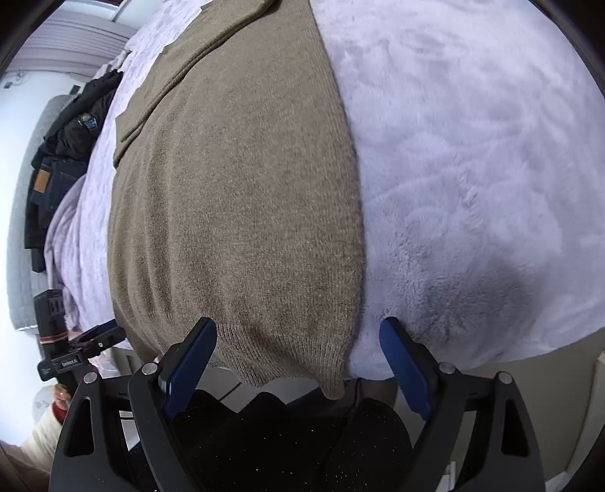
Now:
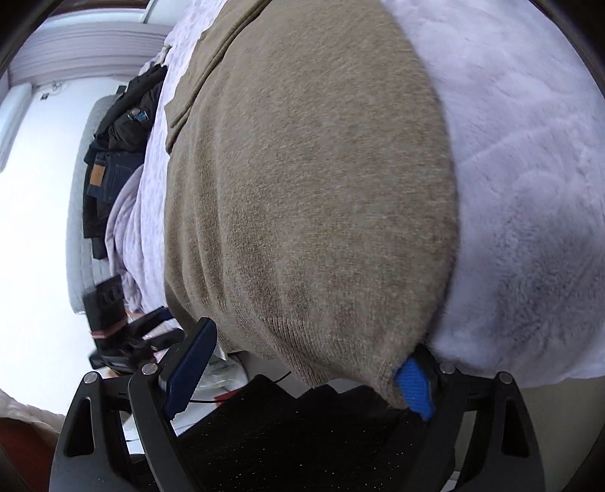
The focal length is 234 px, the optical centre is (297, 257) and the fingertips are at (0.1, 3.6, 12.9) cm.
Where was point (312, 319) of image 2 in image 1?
[252, 323]
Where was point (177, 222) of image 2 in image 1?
[123, 238]
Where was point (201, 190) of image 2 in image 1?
[152, 211]
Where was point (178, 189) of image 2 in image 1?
[126, 206]
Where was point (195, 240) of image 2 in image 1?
[143, 256]
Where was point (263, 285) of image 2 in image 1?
[210, 297]
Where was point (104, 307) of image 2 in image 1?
[53, 314]
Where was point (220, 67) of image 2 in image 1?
[177, 90]
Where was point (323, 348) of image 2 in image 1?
[265, 346]
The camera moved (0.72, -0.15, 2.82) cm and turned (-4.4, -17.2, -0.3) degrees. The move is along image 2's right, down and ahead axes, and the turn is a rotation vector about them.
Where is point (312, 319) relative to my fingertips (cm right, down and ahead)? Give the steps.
Match in image 1: (252, 323)
Lens distortion: too large to triangulate
Estimated depth ≈ 11.2 cm
Right of the camera = (x − centre x) × depth / focal length = (312 − 297) × 11.2 / 234 = 0.7 cm
Down from the camera = (y − centre y) × depth / focal length = (319 − 257) × 11.2 / 234 = 3.0 cm
From the fingertips = (right, down, depth) − fingertips = (0.7, 3.0, 11.2) − (0.1, 3.6, 12.9) = (0.6, -0.6, -1.7) cm
Between the fingers? maybe
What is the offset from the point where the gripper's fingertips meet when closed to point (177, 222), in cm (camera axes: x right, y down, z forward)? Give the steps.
Match in image 1: (123, 238)
Lens distortion: too large to triangulate
Estimated depth ≈ 25.0 cm
Right of the camera ≈ -14.2 cm
Down from the camera ≈ -4.2 cm
From the fingertips = (right, down, depth) − fingertips = (-14.2, -4.2, 25.0) − (0.1, 3.6, 12.9) = (-14.3, -7.8, 12.1) cm
Between the fingers? no
